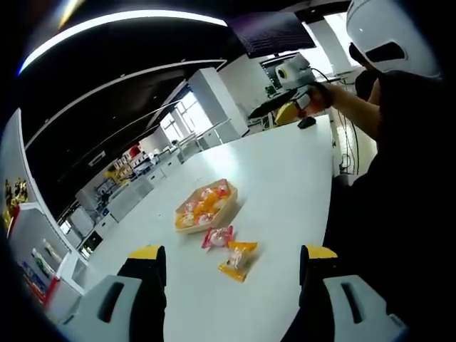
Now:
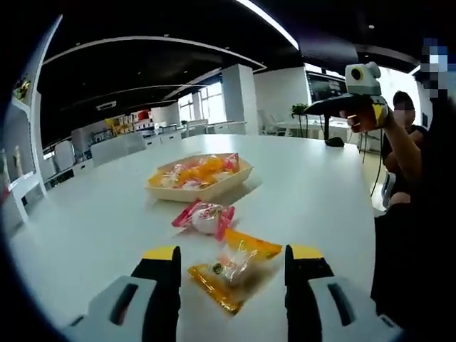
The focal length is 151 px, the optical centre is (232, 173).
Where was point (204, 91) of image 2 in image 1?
[180, 105]
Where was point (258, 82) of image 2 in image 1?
[225, 77]
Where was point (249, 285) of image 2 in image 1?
[246, 266]
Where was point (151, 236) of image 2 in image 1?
[193, 258]
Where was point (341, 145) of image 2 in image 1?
[314, 122]
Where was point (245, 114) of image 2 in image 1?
[226, 111]
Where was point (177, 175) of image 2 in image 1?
[192, 213]
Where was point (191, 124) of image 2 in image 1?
[181, 143]
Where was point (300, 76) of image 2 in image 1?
hidden
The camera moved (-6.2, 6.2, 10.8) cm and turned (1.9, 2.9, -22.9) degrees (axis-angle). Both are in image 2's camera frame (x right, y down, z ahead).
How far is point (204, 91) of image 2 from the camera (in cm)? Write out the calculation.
In image 1: (180, 105)
Lens distortion: too large to triangulate
Depth ≈ 497.1 cm
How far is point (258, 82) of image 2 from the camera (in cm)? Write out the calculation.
In image 1: (225, 77)
Lens distortion: too large to triangulate
Depth ≈ 443.3 cm
